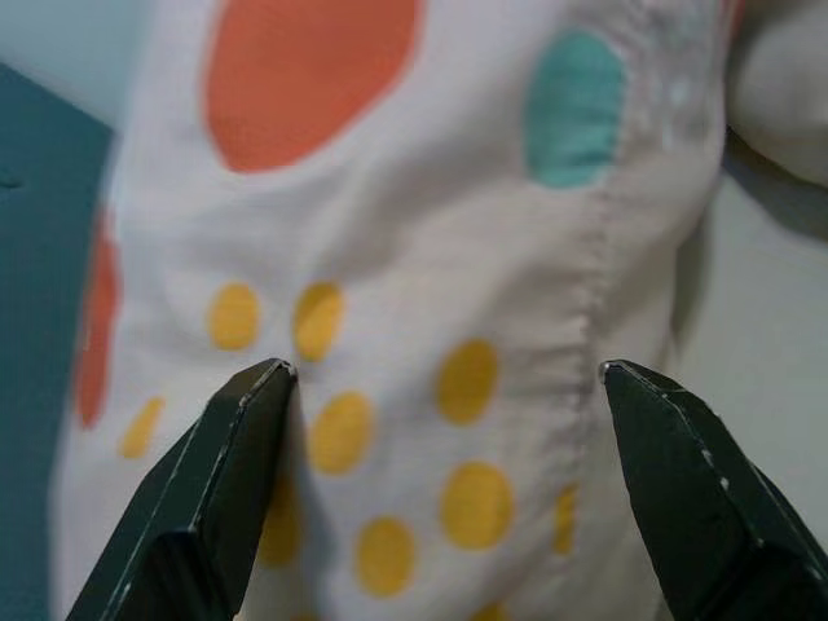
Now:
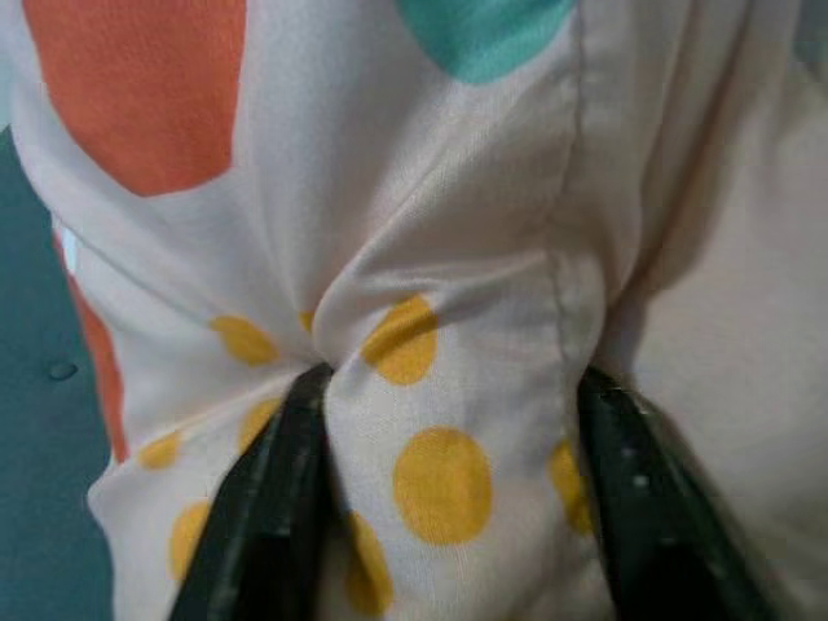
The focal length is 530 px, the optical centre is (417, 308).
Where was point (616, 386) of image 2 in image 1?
on the gripper
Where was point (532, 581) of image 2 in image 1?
out of view
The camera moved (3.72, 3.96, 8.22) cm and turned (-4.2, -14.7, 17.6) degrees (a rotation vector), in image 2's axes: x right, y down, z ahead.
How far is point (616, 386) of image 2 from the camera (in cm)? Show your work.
Match in image 1: it moves with the camera, so can't triangulate
Depth ≈ 9.0 cm
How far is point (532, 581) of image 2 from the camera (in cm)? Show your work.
Match in image 1: out of view, so can't triangulate
Depth ≈ 7.4 cm
